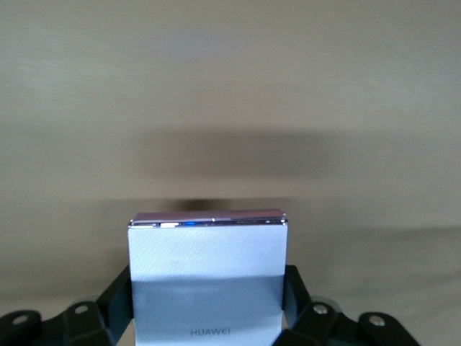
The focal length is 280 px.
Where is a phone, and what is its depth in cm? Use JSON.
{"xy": [207, 269], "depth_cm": 12.6}
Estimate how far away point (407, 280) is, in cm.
21.6
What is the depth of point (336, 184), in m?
0.191
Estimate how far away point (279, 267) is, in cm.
13.0
